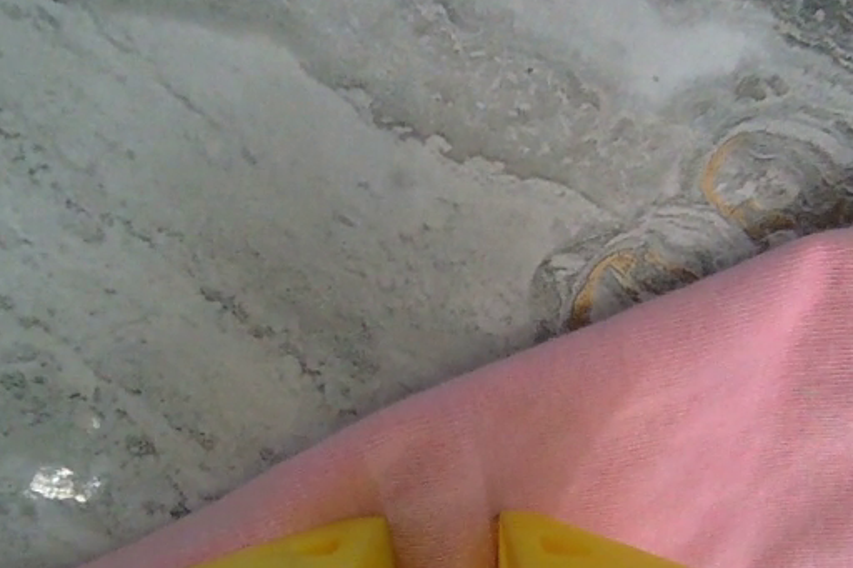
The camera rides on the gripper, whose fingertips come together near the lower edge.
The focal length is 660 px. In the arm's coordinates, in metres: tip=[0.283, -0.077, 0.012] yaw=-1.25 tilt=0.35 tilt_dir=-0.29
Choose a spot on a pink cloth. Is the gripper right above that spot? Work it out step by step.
Pink cloth: pixel (747, 427)
Spot straight below the gripper: (437, 548)
Offset right in the image ≈ 0.043 m
Offset up in the image ≈ 0.017 m
Image right, in the arm's axes = (cos(yaw), sin(yaw)) = (cos(-1.25), sin(-1.25)) = (0.315, -0.949)
Image up, in the arm's axes = (-sin(yaw), cos(yaw)) = (0.949, 0.315)
Move = offset right · image right + offset up · image up = 0.043 · (0.315, -0.949) + 0.017 · (0.949, 0.315) = (0.030, -0.035) m
New position = tip + move = (0.283, -0.077) + (0.030, -0.035) = (0.313, -0.112) m
Distance to move = √(0.030² + (-0.035)²) = 0.046 m
Lined up (within 0.02 m)? 0.046 ≥ 0.02, so no
